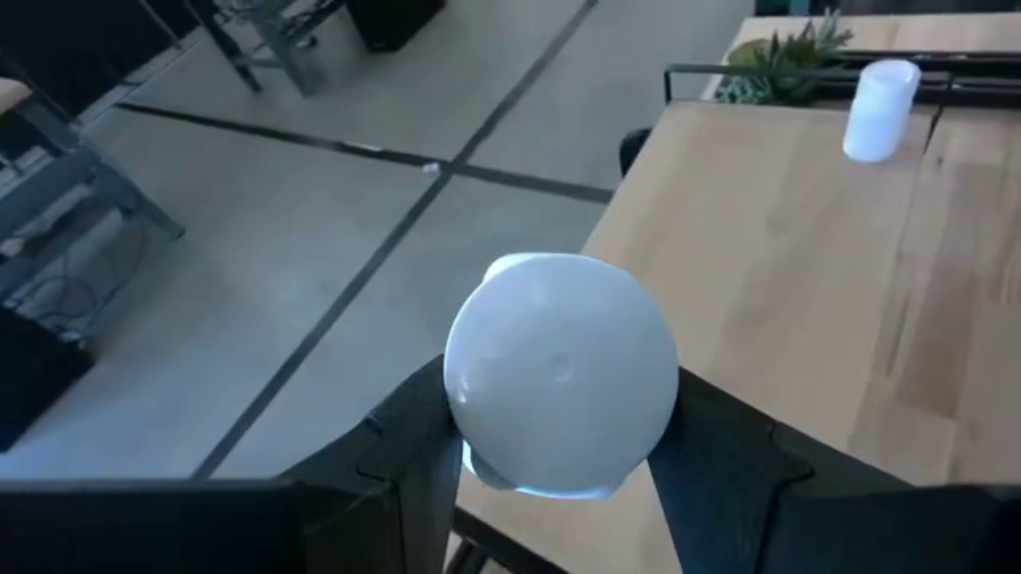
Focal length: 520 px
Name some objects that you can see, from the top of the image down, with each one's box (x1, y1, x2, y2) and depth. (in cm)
- green potted plant: [715, 10, 852, 105]; 54.5 cm
- black metal rail: [664, 51, 1021, 110]; 56.7 cm
- white cylindrical cup: [842, 59, 920, 163]; 33.2 cm
- gray metal frame: [0, 97, 185, 300]; 221.5 cm

